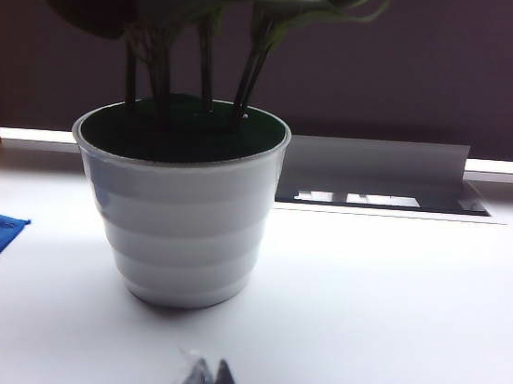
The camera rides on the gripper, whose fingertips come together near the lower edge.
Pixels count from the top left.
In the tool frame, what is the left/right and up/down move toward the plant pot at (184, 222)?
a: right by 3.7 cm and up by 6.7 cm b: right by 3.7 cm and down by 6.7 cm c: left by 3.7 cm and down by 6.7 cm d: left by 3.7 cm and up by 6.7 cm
c

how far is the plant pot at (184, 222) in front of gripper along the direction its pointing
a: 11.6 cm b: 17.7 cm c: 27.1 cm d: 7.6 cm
b

